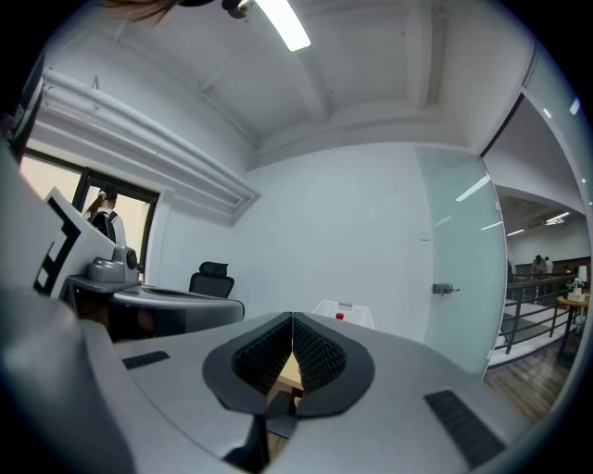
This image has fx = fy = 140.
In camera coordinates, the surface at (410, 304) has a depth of 93.6 centimetres.
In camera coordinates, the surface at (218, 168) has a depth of 119.4 centimetres.
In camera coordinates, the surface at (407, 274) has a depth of 99.4 centimetres.
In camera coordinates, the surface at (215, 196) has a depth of 164.5 centimetres.
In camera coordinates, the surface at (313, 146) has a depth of 174.9 centimetres.
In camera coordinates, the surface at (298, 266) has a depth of 142.6 centimetres.
